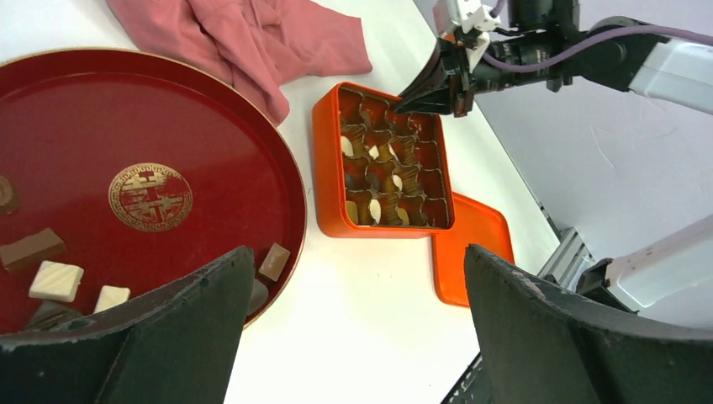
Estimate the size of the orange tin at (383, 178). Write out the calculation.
Actual size ≈ 19.1 cm
Edge pixels: (379, 92), (386, 237)
Size in the image = √((386 - 379)² + (237 - 92)²) = 145 px
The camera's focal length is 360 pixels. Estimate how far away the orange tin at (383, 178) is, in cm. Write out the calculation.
Distance from the camera = focal length × actual size / size in the image = 360 × 19.1 / 145 = 47.4 cm
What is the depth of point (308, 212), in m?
0.441
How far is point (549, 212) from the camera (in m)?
0.857
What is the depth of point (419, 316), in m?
0.475
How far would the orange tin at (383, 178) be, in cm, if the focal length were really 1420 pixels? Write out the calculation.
Distance from the camera = focal length × actual size / size in the image = 1420 × 19.1 / 145 = 187.0 cm
